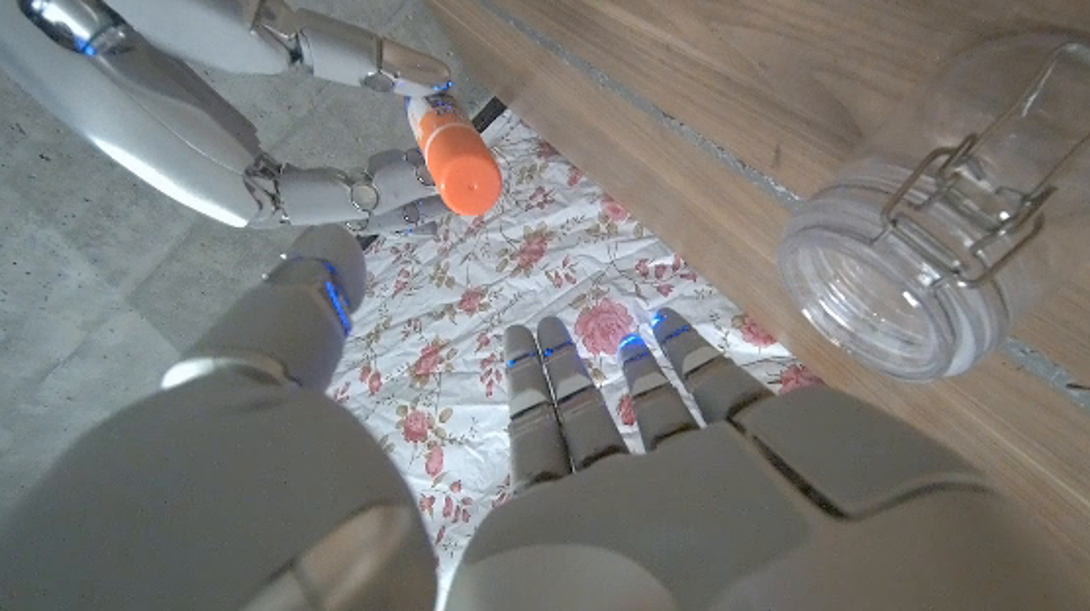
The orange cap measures 2.4 cm across.
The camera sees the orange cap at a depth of 17.3 cm.
